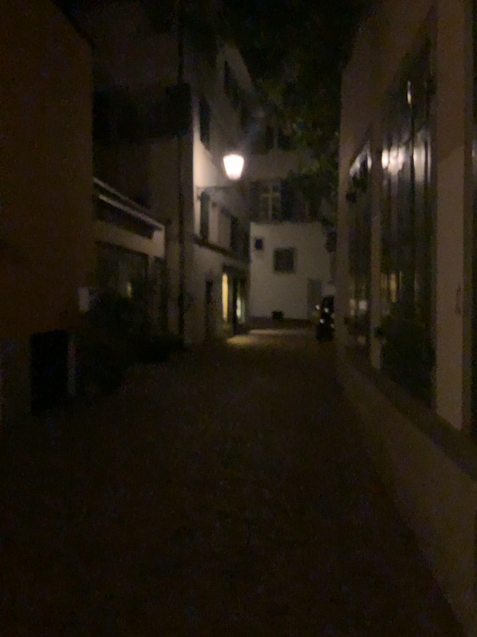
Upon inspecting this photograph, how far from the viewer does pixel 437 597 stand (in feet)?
8.69

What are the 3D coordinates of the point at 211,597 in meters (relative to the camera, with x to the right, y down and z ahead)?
(-0.13, 1.44, 2.71)

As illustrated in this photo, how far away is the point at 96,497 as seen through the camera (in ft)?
13.0

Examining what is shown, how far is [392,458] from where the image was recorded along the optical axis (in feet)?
13.2

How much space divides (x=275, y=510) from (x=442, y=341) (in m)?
1.75

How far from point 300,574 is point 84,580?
116 centimetres

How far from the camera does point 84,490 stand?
4.10m

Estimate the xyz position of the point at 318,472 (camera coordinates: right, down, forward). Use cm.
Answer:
(67, 135, 451)

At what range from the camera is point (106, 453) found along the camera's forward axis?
4973 mm

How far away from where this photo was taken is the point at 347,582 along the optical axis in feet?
9.24

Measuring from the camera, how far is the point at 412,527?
10.8ft

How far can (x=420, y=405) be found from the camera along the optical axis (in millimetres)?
3156

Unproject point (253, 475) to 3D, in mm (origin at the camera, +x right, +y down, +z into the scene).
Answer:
(132, 1358, 4469)

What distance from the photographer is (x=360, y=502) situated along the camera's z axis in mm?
3838

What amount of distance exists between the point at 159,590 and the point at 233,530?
769 mm
